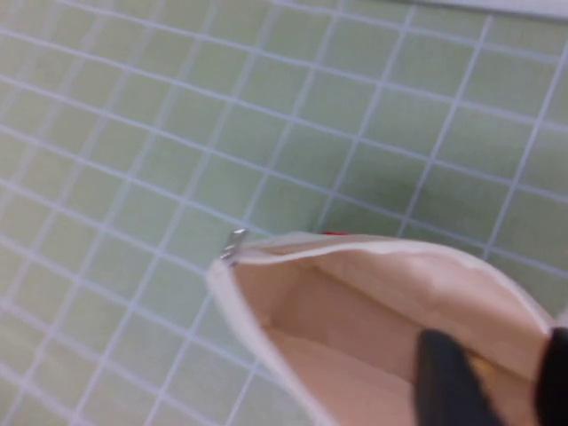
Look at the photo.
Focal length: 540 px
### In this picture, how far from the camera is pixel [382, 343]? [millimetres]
304 mm

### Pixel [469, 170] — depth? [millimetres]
324 mm

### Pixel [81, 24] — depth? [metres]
0.453 m

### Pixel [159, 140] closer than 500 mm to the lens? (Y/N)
Y

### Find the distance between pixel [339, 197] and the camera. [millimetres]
343 mm

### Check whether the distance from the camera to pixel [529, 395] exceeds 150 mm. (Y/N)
Y

